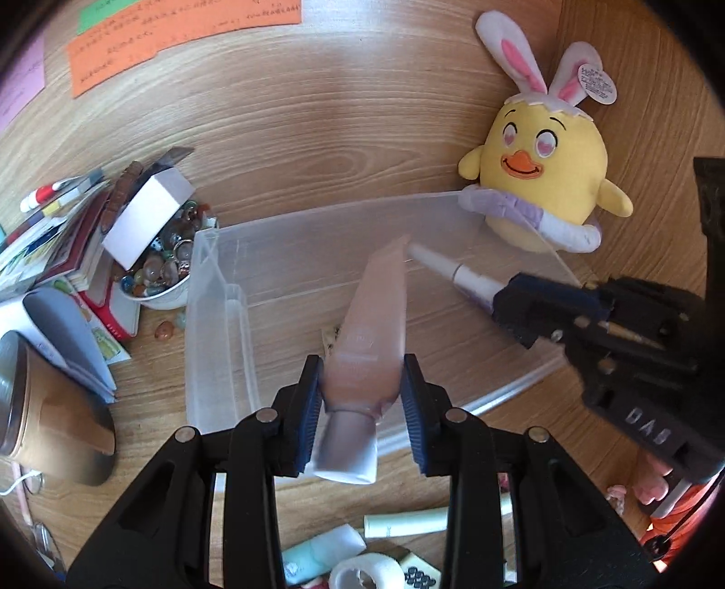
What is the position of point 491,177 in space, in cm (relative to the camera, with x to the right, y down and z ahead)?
(13.9, -12.5, 25.9)

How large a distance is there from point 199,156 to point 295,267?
5.58 inches

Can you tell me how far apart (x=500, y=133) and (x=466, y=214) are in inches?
4.28

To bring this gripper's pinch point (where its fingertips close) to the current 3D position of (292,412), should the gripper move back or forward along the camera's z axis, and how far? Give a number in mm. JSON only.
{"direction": "back", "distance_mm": 51}

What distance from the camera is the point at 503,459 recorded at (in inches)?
2.44

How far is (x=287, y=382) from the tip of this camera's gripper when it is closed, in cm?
8.5

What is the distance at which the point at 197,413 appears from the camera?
0.099 meters

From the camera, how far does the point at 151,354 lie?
0.191 metres

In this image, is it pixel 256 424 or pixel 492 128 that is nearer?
pixel 256 424

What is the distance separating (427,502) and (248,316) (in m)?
0.198

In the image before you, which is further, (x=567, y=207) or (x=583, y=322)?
(x=567, y=207)

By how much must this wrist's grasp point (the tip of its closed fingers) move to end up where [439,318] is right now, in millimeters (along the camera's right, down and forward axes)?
(65, -14, 96)

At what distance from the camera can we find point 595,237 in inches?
7.96

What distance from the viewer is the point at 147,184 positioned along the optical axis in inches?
5.54

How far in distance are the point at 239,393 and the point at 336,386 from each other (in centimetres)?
10.7

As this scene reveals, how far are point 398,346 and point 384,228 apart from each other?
0.445ft

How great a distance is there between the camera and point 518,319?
0.121 m

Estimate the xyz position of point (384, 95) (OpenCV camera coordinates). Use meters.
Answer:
(0.022, -0.194, 0.223)

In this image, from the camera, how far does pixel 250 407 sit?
0.560 feet

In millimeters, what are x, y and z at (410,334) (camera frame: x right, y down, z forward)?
(38, 32, 216)

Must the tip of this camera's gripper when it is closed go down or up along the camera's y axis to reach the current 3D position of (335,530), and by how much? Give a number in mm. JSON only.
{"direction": "down", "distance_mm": 108}

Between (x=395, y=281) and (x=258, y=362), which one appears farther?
(x=258, y=362)

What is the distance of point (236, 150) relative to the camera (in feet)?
0.698

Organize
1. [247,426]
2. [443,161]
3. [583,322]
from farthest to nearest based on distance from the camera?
[443,161]
[583,322]
[247,426]

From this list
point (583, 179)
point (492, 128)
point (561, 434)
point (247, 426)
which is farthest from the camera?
point (492, 128)

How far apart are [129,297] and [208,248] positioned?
0.083 meters

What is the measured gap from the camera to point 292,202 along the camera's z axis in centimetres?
27.9
